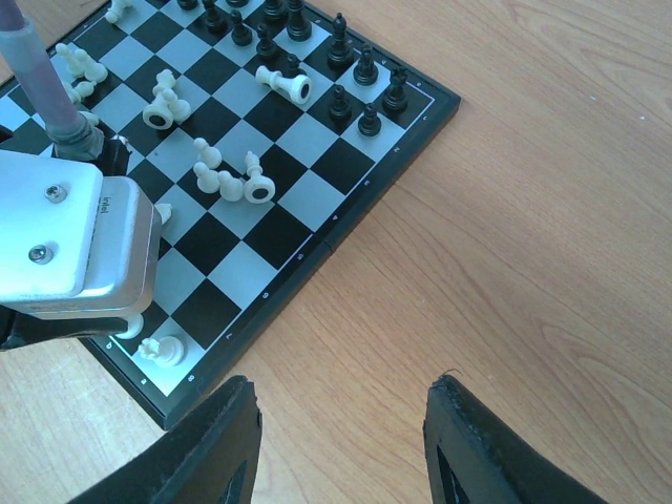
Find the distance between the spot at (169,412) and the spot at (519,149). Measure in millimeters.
282 millimeters
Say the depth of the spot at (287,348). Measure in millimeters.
Roughly 254 millimeters from the viewpoint.
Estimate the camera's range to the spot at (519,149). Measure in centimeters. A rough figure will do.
29 centimeters from the camera.
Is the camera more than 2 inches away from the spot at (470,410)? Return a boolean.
True
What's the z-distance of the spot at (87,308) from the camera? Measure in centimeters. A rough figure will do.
Close to 13 centimeters.
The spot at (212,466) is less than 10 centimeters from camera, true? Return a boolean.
True
